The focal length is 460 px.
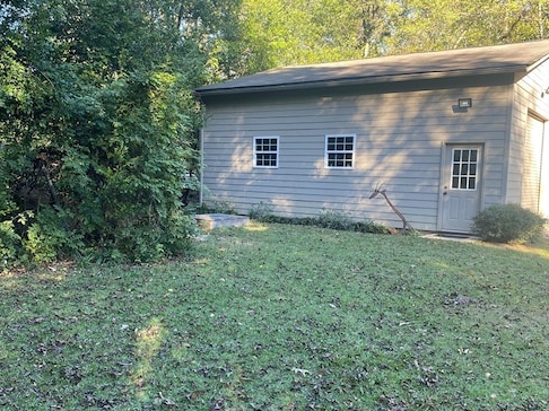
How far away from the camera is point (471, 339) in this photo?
357 centimetres

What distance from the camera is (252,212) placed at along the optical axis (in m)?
12.2

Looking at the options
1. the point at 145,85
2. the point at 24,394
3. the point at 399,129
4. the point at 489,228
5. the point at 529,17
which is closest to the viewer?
the point at 24,394

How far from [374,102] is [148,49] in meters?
5.70

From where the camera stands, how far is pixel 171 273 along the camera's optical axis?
5.38 metres

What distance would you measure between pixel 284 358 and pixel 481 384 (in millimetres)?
1293

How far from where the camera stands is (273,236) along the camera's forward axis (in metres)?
8.75

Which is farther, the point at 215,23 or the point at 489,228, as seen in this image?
the point at 215,23

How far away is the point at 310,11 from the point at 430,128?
17.1m

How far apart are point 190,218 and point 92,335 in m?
3.03

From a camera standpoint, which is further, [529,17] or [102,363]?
[529,17]

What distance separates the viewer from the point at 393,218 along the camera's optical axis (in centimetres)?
1027

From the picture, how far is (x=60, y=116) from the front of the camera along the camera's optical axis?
5561 mm

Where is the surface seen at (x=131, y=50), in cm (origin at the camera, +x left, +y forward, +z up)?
(318, 1052, 346)

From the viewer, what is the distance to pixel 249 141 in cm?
1237

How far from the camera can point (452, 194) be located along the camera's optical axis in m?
9.60

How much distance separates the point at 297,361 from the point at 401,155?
26.0 ft

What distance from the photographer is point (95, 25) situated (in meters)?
9.34

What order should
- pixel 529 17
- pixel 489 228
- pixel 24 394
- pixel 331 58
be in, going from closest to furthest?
pixel 24 394, pixel 489 228, pixel 529 17, pixel 331 58

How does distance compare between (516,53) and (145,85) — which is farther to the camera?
(516,53)

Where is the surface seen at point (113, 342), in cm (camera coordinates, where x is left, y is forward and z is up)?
(116, 334, -100)

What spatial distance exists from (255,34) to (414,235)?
13547 mm

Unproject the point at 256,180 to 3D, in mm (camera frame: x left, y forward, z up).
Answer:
(456, 12275, 670)
